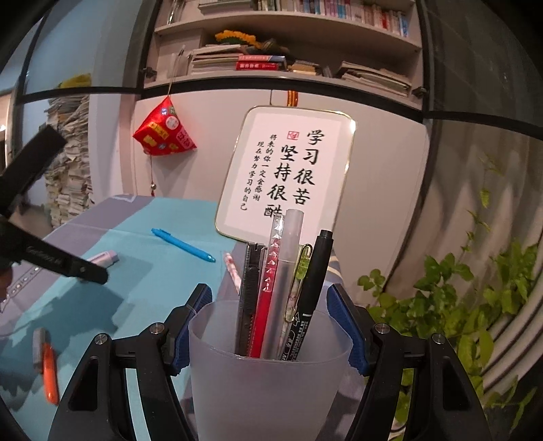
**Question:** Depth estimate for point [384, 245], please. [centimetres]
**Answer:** It's roughly 69.7 cm from the lens.

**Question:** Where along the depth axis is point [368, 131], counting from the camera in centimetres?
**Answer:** 53.2 cm, roughly.

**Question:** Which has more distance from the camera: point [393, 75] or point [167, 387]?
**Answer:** Point [393, 75] is the more distant one.

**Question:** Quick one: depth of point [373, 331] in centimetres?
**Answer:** Roughly 7.3 cm.

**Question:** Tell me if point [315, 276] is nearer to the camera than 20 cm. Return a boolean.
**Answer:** true

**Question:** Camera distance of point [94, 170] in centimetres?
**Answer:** Around 63.2 cm.

